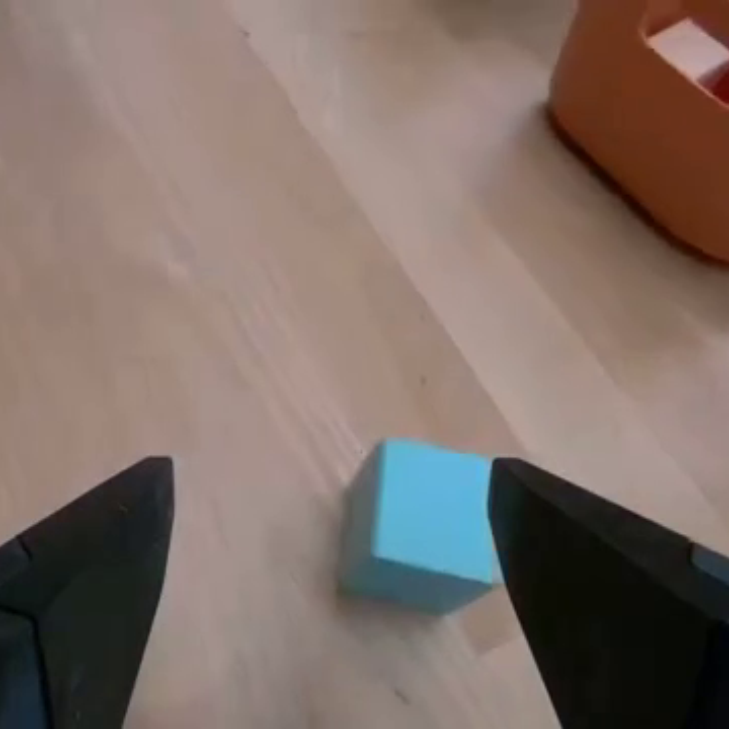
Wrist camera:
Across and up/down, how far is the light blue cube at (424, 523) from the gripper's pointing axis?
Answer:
Move 24 millimetres right and 29 millimetres down.
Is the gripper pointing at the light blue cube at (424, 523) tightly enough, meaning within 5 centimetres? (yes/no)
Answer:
yes
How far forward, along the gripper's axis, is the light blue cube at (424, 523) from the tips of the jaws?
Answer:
Roughly 30 millimetres ahead of the tips.
